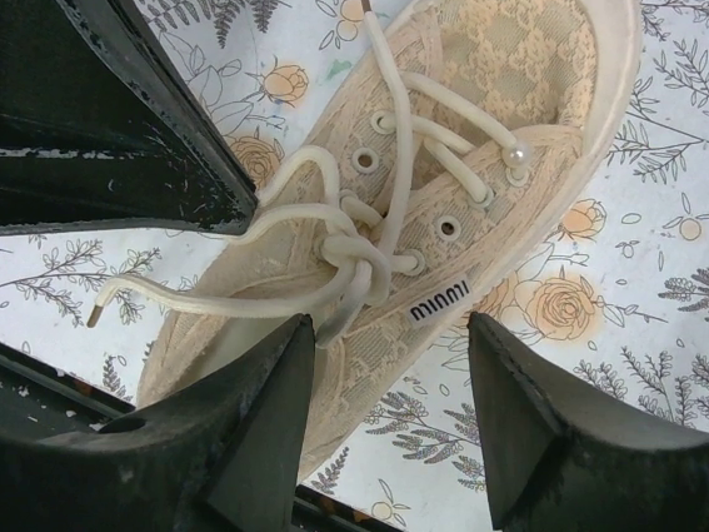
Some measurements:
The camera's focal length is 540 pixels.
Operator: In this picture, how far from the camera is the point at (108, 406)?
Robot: About 9.6 inches
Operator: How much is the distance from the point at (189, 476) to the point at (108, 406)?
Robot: About 8.0 inches
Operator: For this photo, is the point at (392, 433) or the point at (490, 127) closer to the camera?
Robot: The point at (490, 127)
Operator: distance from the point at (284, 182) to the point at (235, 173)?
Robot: About 0.7 inches
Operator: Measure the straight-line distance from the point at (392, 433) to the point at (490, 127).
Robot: About 5.3 inches
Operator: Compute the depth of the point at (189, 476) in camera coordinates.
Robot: About 2.5 inches
